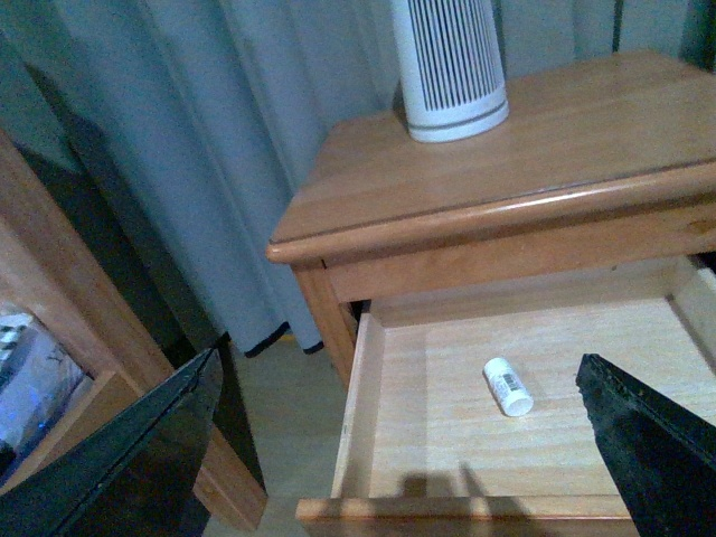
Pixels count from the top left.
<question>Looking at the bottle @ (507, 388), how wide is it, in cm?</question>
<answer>The bottle @ (507, 388): about 3.0 centimetres.</answer>
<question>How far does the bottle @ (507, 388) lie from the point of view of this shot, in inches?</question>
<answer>Its depth is about 17.3 inches.</answer>
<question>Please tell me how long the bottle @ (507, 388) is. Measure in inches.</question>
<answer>Somewhere around 2.6 inches.</answer>
